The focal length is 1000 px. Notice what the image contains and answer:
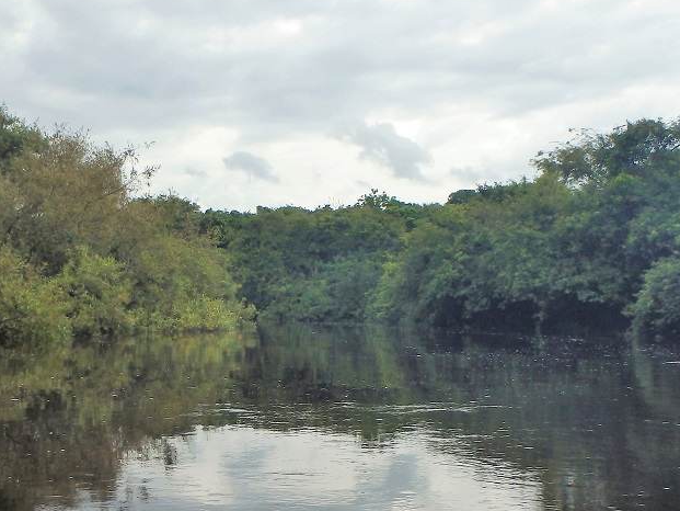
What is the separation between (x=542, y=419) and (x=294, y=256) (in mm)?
65132

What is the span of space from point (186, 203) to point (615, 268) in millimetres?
20986

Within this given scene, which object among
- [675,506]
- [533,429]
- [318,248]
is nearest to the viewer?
[675,506]

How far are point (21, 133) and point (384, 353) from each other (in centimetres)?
1713

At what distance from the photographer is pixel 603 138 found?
133 ft

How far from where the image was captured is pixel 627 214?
36.5m

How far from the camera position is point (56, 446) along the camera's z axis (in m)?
9.52

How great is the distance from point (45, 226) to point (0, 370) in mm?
14883

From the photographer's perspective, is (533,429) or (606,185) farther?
(606,185)

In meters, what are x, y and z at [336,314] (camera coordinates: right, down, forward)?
(-0.28, 4.16, 70.86)

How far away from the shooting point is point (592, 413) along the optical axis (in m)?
13.1

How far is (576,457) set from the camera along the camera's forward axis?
9606 mm

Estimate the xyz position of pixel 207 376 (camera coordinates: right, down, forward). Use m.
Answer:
(-2.50, 2.28, 18.64)

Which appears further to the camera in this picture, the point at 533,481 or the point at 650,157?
the point at 650,157

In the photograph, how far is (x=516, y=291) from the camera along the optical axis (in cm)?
4156

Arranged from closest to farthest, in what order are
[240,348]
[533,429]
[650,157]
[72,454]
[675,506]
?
[675,506], [72,454], [533,429], [240,348], [650,157]

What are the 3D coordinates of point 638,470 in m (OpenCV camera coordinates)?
(2.58, 1.88, 8.91)

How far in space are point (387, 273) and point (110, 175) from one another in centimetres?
3418

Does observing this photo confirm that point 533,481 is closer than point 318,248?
Yes

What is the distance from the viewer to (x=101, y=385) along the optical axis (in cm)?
1587

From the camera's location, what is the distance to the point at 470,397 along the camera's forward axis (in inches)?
594

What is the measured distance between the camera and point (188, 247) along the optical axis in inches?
1727

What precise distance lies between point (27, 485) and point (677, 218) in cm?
2822
